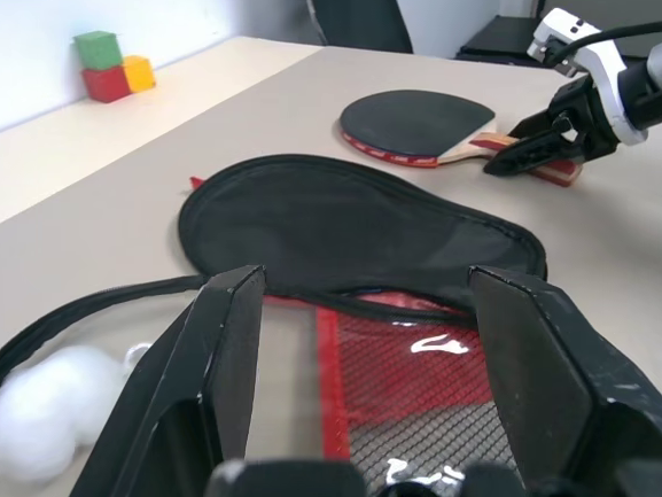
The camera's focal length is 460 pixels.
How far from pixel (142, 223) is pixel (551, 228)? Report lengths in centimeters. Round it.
31 cm

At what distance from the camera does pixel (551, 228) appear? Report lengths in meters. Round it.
0.33 m

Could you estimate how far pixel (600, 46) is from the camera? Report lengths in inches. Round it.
13 in

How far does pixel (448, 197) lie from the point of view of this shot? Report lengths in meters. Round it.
0.37 m

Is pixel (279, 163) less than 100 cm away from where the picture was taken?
yep

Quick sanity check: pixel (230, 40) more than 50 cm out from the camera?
yep

